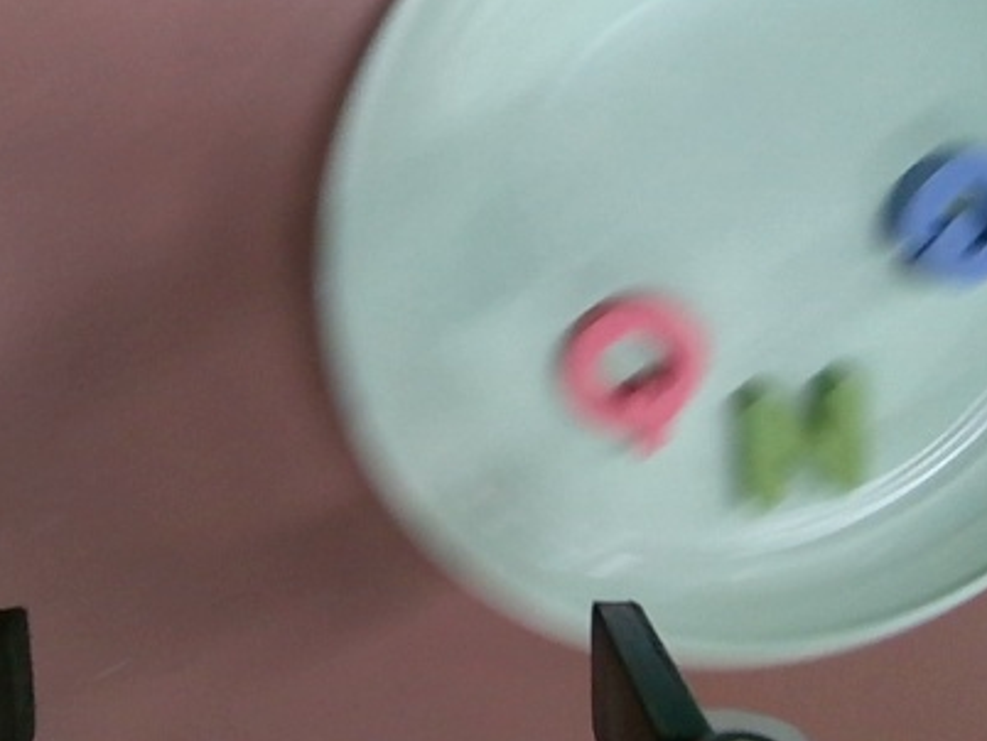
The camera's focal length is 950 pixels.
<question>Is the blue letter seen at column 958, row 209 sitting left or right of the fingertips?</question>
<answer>right</answer>
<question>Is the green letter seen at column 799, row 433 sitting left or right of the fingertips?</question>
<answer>right</answer>
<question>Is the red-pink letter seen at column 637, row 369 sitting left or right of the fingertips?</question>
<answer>right</answer>
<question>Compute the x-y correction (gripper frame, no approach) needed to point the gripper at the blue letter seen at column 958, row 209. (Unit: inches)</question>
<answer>5.7 in to the right; 2.7 in up</answer>
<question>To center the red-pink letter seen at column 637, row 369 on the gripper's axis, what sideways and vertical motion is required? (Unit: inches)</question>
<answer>2.9 in to the right; 1.2 in up</answer>
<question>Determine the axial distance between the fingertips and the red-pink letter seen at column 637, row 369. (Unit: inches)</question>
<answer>2.6 in</answer>
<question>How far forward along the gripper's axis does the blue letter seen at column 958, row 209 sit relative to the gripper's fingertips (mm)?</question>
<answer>60 mm</answer>
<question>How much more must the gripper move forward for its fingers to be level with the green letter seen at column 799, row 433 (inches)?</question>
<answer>2.7 in</answer>
